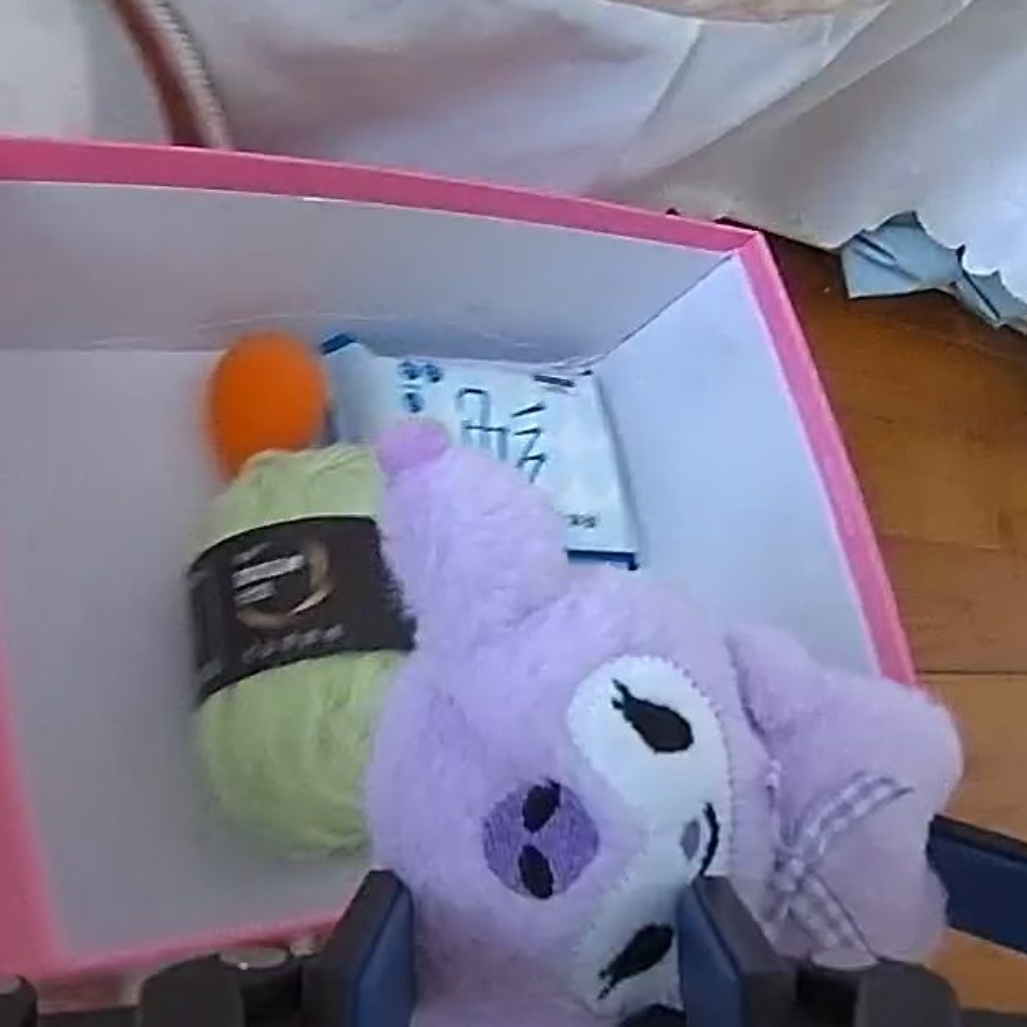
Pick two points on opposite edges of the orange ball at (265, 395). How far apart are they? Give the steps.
True span: about 4.1 cm
Endpoints: (204, 420), (322, 373)
Apparent span = sqrt((322 - 204)^2 + (420 - 373)^2) = 127 px
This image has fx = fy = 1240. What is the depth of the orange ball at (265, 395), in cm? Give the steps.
Distance from the camera = focal length * true span / apparent span = 1240 * 4.1 / 127 = 40.0 cm
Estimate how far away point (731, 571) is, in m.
0.459
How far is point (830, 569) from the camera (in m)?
0.419
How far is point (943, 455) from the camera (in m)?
0.645
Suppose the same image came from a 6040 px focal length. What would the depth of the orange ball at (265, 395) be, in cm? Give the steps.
Distance from the camera = focal length * true span / apparent span = 6040 * 4.1 / 127 = 195.0 cm
